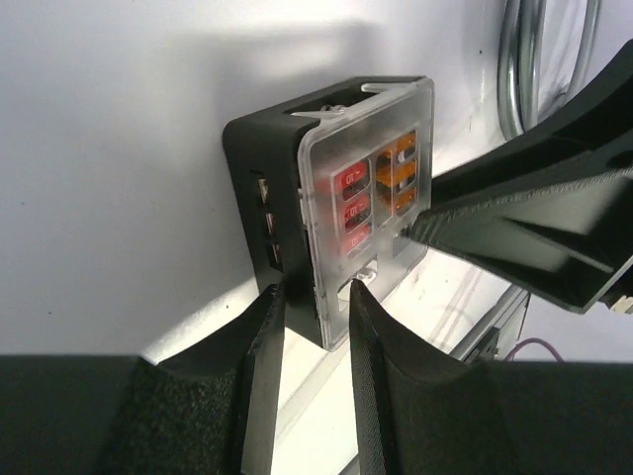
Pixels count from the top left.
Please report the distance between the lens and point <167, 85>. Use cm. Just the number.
11.2
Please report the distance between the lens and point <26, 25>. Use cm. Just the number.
8.5
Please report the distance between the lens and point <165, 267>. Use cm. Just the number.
12.7
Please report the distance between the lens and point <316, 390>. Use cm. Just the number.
22.2
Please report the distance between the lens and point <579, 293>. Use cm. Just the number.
16.6
